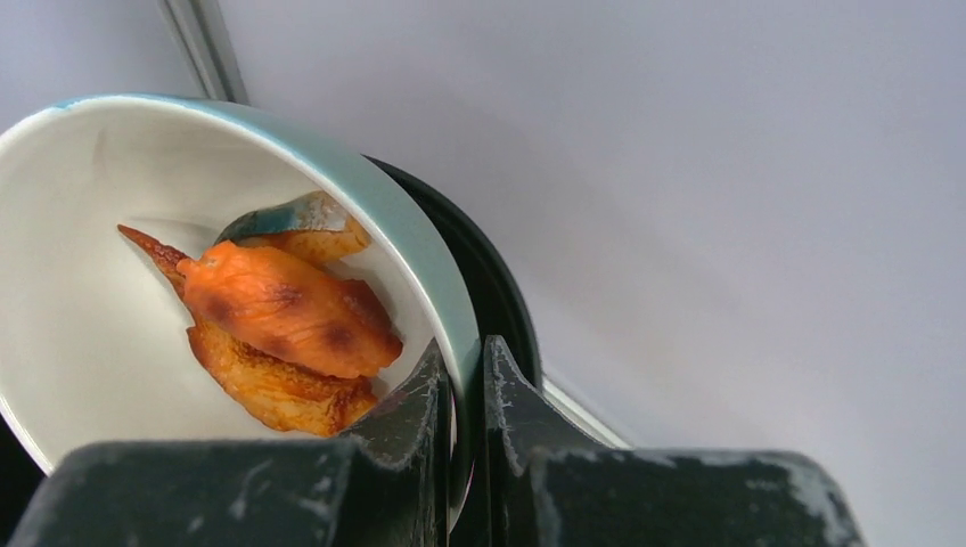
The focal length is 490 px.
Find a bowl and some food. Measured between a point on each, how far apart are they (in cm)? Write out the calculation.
Bowl: at (152, 162), depth ≈ 14.7 cm
Food: at (283, 307), depth ≈ 16.1 cm
Offset in the image plane ≈ 5.6 cm
Depth offset = 16.1 − 14.7 = 1.4 cm
Straight-line distance = √(offset in the image plane² + depth offset²) = √(5.6² + 1.4²) = 5.8 cm
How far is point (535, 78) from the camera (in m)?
0.251
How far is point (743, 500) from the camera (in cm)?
3.2
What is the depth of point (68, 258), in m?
0.157
